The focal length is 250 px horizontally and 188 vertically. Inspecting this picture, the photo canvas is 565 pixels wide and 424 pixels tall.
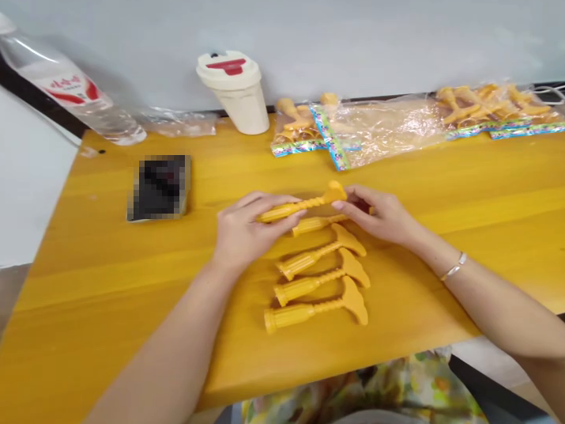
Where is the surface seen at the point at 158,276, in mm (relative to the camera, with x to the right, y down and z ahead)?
(-151, 109, 375)

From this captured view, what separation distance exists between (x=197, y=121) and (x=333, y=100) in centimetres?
27.1

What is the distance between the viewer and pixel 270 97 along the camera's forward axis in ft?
1.684

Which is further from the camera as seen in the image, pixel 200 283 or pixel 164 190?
pixel 164 190

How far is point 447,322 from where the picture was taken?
0.270 metres

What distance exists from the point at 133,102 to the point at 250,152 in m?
0.215

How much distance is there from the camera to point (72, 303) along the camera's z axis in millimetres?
377

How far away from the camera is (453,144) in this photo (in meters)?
0.413

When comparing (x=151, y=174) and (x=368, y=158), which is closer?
(x=368, y=158)

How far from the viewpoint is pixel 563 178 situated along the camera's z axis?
325mm

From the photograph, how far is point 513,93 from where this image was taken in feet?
1.355

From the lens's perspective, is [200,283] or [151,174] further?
[151,174]

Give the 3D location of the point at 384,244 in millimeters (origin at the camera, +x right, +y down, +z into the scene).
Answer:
(147, 64, 339)

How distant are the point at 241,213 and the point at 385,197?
6.37 inches

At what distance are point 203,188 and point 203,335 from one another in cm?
28.4

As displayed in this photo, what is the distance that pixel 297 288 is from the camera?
31.4cm

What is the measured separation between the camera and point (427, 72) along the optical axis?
0.889 m

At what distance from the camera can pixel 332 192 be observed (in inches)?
10.91

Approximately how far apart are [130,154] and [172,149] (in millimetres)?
68

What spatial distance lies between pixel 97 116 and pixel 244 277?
1.331 feet

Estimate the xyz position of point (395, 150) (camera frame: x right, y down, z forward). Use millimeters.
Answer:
(203, -148, 415)
